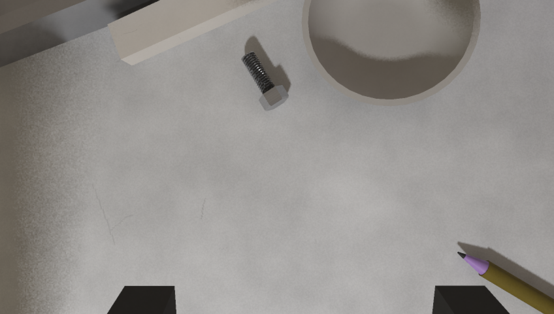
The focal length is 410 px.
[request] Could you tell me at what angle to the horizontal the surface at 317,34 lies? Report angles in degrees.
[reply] 58°
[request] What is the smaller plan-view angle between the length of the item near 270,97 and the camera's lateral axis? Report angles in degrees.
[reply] 58°
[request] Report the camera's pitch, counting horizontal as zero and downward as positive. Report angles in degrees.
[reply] 84°
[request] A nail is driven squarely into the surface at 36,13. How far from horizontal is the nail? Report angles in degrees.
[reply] 90°
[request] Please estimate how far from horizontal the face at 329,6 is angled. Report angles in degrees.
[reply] 51°
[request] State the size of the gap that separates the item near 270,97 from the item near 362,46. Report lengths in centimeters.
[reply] 2.2 cm
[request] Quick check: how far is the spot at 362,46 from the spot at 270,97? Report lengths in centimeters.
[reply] 5.4 cm
